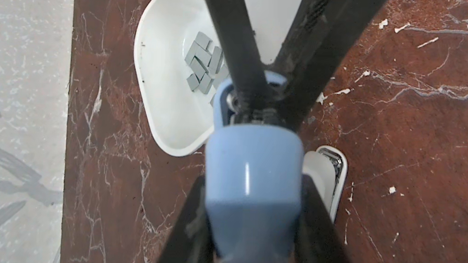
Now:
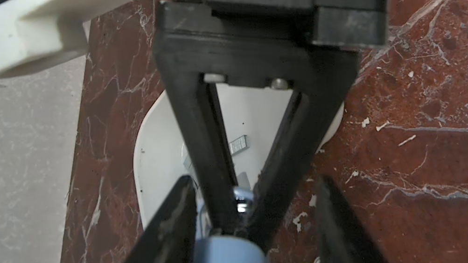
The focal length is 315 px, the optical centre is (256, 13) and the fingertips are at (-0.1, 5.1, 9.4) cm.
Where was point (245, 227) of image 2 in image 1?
[278, 102]
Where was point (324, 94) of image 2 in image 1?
out of view
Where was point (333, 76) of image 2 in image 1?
out of view
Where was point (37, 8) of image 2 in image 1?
out of view
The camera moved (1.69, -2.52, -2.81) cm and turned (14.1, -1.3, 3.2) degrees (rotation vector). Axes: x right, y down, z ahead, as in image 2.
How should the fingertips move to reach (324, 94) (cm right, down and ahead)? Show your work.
In image 1: out of view, so can't triangulate
Depth by eye ≈ 9.9 cm
Right of the camera = (x - centre x) × depth / focal length = (324 - 256) × 9.9 / 315 = 2.1 cm
Down from the camera = (y - centre y) × depth / focal length = (94 - 13) × 9.9 / 315 = 2.5 cm
From the fingertips = (right, down, depth) - fingertips = (2.1, 2.5, 9.9) - (-0.1, 5.1, 9.4) = (2.2, -2.6, 0.5) cm
If I closed now, would that point be between the fingertips? no
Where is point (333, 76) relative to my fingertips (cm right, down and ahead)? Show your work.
In image 1: out of view, so can't triangulate
Depth by eye ≈ 9.8 cm
Right of the camera ≈ 2.4 cm
Down from the camera ≈ 1.8 cm
From the fingertips = (right, down, depth) - fingertips = (2.4, 1.8, 9.8) - (-0.1, 5.1, 9.4) = (2.5, -3.3, 0.4) cm
If I closed now, would that point be between the fingertips? no
